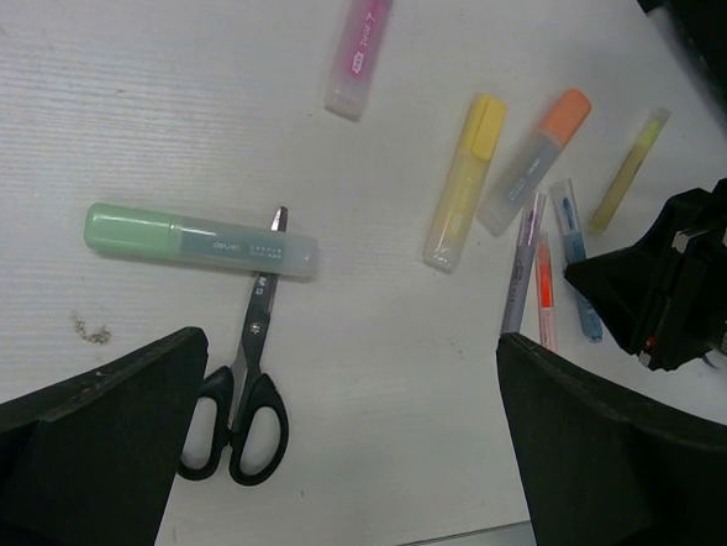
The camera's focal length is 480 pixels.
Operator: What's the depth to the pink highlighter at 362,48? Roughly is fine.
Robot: I'd estimate 287mm.
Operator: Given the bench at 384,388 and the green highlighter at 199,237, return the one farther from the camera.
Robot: The bench is deeper.
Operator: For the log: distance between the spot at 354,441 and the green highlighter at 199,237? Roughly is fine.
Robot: Approximately 151mm.
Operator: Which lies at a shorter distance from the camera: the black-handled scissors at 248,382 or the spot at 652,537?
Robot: the spot at 652,537
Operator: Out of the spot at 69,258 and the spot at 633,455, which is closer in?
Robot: It looks like the spot at 633,455 is nearer.
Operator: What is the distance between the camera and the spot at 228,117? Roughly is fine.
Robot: Estimated at 274mm.
